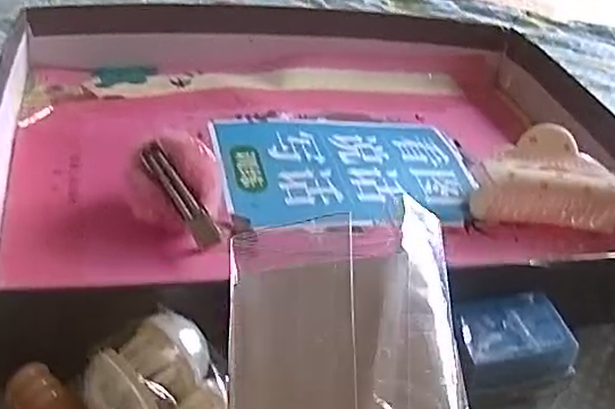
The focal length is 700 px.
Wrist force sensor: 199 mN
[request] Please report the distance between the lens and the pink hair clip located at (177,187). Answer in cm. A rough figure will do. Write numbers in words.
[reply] twenty-five centimetres
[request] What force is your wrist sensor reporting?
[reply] 199 mN
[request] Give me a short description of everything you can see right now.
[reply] A dark-edged shallow box or lid holds a pink surface with a blue panel of white Chinese characters, a fluffy pink ball with a metal clip, and a pale claw-style hair clip. A clear plastic piece stands in the foreground at the bottom center. Below the box edge there are some beige items in clear wrapping on the left and a blue boxy object on the right.
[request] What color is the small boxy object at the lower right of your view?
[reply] Blue
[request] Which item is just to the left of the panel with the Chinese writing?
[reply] The fluffy ball with a metal clip
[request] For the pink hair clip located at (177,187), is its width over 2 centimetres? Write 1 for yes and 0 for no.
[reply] 1
